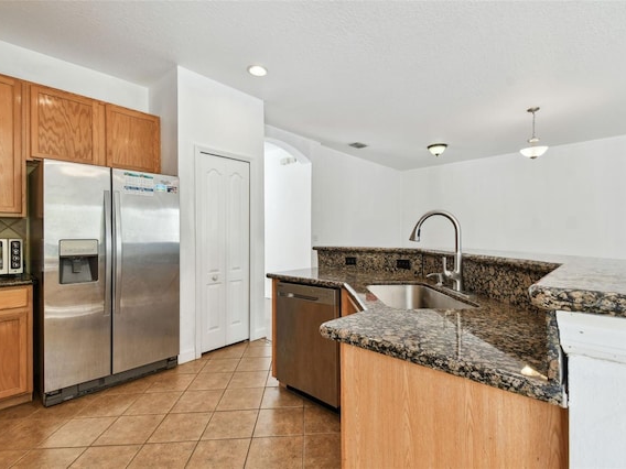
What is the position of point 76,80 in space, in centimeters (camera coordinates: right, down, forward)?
(-209, -136, 286)

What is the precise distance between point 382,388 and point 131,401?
2085 millimetres

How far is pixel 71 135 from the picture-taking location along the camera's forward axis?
2.58m

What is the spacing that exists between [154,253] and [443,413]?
241cm

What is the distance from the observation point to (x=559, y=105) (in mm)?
3485

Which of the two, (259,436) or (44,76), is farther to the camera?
(44,76)

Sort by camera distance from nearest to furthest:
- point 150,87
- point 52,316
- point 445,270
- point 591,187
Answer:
point 445,270 < point 52,316 < point 150,87 < point 591,187

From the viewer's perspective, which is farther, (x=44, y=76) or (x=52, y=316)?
(x=44, y=76)

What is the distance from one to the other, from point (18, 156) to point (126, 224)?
0.88 metres

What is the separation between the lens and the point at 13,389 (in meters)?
2.12

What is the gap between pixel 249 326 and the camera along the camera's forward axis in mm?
3397

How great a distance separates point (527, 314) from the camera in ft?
3.94

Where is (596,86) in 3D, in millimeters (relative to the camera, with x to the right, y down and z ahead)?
(2773, -1447, 3026)

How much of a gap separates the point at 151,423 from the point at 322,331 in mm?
1604

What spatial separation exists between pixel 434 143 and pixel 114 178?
442 cm

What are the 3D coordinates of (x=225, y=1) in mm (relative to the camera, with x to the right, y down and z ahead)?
(-545, -1456, 1995)

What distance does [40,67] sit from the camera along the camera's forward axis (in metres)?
2.69

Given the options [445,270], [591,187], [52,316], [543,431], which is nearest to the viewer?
[543,431]

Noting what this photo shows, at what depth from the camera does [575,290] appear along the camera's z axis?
0.58 meters

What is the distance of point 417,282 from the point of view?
2.02m

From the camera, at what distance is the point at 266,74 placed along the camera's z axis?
292 cm

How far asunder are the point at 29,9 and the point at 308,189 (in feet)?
11.6
